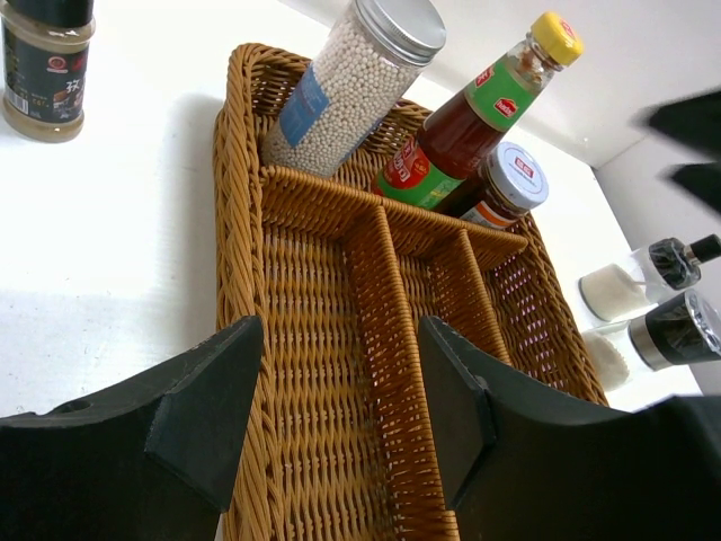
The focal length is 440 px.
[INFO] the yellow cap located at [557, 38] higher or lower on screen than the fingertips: higher
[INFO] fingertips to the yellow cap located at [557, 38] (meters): 0.220
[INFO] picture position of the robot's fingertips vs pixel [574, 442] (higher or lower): higher
